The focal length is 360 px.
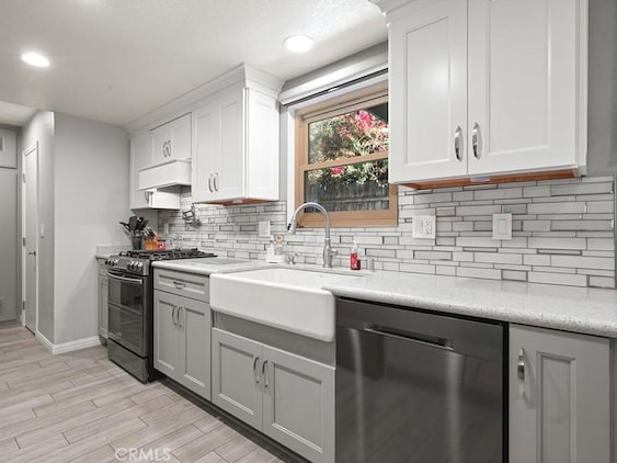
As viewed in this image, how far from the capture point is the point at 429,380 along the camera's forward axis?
1268mm

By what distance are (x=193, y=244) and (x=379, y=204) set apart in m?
2.07

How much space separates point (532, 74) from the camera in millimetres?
1361

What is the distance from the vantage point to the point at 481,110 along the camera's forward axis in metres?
1.48

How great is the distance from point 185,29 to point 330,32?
83 centimetres

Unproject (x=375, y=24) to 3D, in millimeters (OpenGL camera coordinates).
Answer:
(369, 1145, -2002)

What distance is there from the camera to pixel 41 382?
276 cm

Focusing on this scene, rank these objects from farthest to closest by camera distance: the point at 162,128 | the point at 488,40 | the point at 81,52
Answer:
the point at 162,128, the point at 81,52, the point at 488,40

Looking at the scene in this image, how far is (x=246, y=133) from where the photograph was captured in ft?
8.49

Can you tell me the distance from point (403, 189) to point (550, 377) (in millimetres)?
1246

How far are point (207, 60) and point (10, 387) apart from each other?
2.84 meters

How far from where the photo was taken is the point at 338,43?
219 cm

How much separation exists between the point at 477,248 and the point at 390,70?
96 cm

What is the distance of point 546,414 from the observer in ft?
3.47

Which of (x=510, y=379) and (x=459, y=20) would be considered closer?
(x=510, y=379)

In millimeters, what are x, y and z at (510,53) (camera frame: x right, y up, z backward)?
(773, 684, -1404)

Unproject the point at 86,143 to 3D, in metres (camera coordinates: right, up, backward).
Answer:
(-2.30, 0.91, -3.64)

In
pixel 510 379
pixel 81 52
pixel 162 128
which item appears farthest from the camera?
pixel 162 128

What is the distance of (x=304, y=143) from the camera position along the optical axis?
2759 millimetres

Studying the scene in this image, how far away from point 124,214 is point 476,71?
370 cm

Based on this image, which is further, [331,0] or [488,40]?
[331,0]

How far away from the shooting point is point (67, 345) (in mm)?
3453
